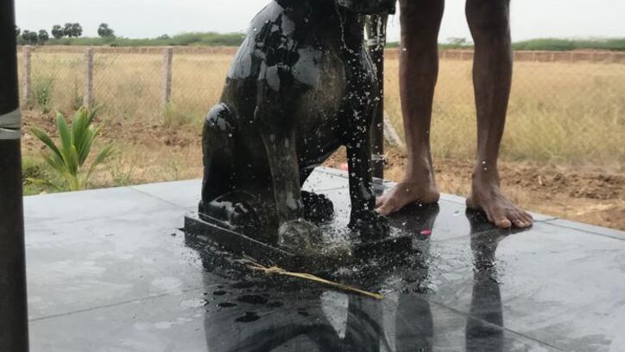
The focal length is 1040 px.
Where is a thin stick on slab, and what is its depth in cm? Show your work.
Position in the image: (309, 278)
Edges: (243, 261), (383, 297)
Span in the image = sqrt((383 - 243)**2 + (297 - 261)**2) = 145 px
Physical span ~ 26.6 cm
Depth = focal length * physical span / span in the image = 1040 * 26.6 / 145 = 190.8 cm
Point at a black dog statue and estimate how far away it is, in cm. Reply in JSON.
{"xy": [301, 86], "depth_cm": 189.7}
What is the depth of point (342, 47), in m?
1.927
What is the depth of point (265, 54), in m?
1.923
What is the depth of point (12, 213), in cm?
125.2
